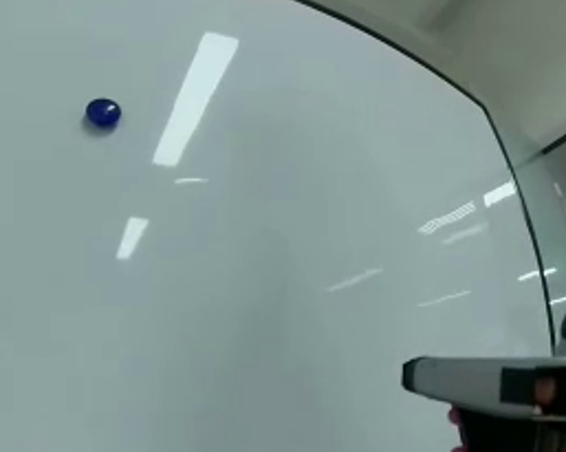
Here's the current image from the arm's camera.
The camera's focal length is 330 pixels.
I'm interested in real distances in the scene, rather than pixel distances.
est. distance the point at column 212, row 120 to the point at column 75, row 135 = 5 inches
est. distance the point at column 56, row 210 to the point at column 199, row 153 = 5 inches
est. distance the point at column 5, row 113 to the point at column 382, row 318 = 15 inches
shallower of the point at column 223, row 426 and the point at column 382, row 318 = The point at column 223, row 426
